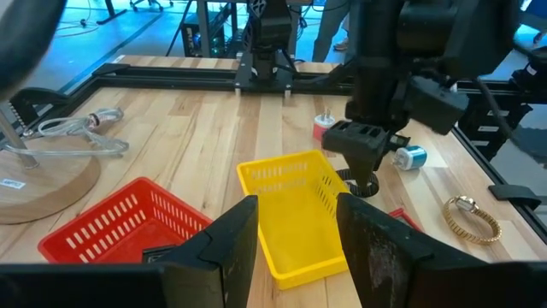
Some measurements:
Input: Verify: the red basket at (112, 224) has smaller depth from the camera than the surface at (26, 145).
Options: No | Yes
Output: Yes
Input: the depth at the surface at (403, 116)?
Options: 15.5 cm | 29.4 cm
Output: 29.4 cm
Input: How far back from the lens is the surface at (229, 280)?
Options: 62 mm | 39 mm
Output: 62 mm
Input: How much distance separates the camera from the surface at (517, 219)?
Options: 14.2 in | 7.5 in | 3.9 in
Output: 14.2 in
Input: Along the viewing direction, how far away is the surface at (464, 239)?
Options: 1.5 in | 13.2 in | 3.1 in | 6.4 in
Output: 13.2 in
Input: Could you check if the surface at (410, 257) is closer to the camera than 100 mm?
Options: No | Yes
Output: Yes
